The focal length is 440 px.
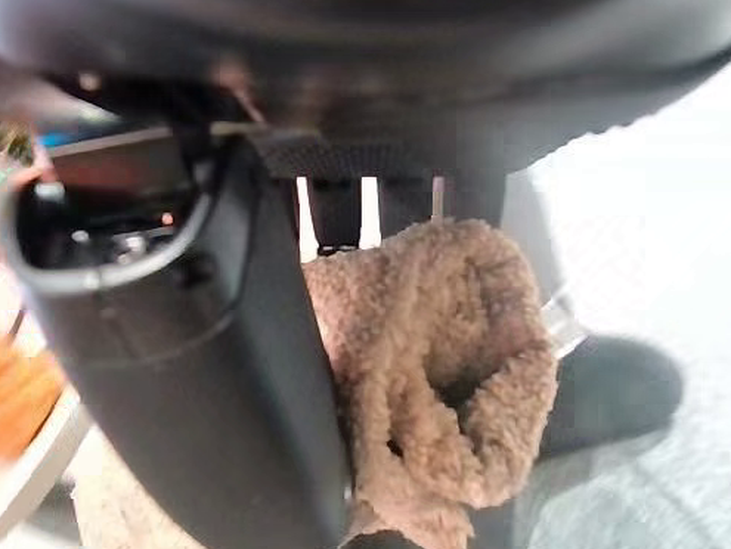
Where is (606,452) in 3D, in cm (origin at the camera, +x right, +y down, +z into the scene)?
(7.6, 5.6, 13.9)

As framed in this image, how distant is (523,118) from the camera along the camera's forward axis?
0.059m

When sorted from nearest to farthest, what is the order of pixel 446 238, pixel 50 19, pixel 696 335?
pixel 50 19
pixel 446 238
pixel 696 335

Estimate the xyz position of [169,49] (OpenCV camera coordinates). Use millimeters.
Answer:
(-22, -25, 51)

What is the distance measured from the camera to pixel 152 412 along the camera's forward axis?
0.059 meters

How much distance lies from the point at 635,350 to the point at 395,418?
0.390 feet

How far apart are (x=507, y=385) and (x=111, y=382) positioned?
67mm

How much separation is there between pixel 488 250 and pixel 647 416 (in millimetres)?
96

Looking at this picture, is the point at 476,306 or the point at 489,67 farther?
the point at 476,306

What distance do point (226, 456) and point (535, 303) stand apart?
64 millimetres

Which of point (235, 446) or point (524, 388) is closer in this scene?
point (235, 446)

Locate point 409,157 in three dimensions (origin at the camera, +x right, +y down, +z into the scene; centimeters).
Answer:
(0.7, -1.7, 6.8)

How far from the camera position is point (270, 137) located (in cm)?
6.2

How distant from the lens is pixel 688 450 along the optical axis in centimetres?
12.9

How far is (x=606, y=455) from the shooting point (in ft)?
0.454

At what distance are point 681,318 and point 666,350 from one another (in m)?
0.015

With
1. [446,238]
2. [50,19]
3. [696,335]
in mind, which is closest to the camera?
[50,19]

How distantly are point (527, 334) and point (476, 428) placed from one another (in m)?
0.022

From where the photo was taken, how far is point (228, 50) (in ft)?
0.169

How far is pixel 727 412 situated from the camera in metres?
0.132

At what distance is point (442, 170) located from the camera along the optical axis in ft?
0.240

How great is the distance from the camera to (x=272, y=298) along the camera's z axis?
0.062 m

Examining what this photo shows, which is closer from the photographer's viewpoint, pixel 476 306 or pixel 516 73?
pixel 516 73
